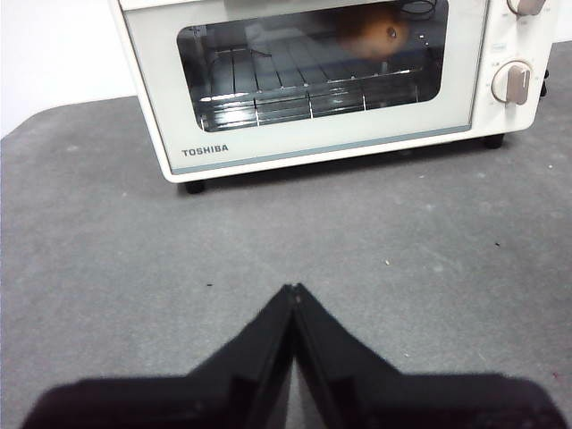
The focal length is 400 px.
How far must the jaws travel forward to reach the level of the oven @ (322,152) (mm)? Just the number.
Answer:
273
To line the hand up with the potato, how far left or right, and how far up or down (mm)?
Answer:
right: 67, then up: 96
How far is the oven laterally from where the fingertips are (mm)?
Answer:
right: 27
Looking down the gripper's axis, how far ahead of the tips is the potato (mm)? Just the number.
Answer:
266
